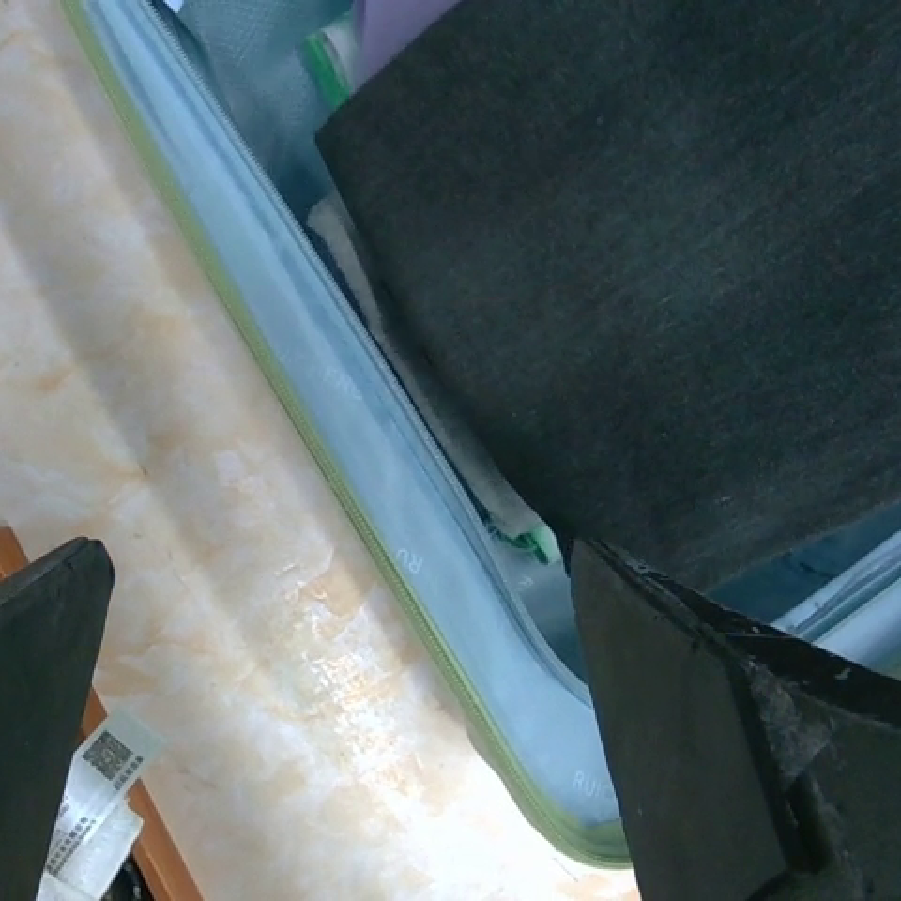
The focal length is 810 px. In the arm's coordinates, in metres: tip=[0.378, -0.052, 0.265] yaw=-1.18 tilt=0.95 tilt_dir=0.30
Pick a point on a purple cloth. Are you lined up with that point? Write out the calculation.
Purple cloth: at (385, 38)
Spot straight below the gripper: (268, 529)
Offset right in the picture ≈ 0.040 m
Offset up in the picture ≈ 0.197 m
Picture right, in the arm's axes = (cos(yaw), sin(yaw)) = (cos(-1.18), sin(-1.18)) = (0.381, -0.925)
Picture up, in the arm's axes = (-sin(yaw), cos(yaw)) = (0.925, 0.381)
Move = offset right × picture right + offset up × picture up = 0.040 × (0.381, -0.925) + 0.197 × (0.925, 0.381) = (0.197, 0.038) m
New position = tip + move = (0.378, -0.052) + (0.197, 0.038) = (0.575, -0.014) m
Distance to move = √(0.197² + 0.038²) = 0.201 m
Lined up (within 0.02 m)? 0.201 ≥ 0.02, so no
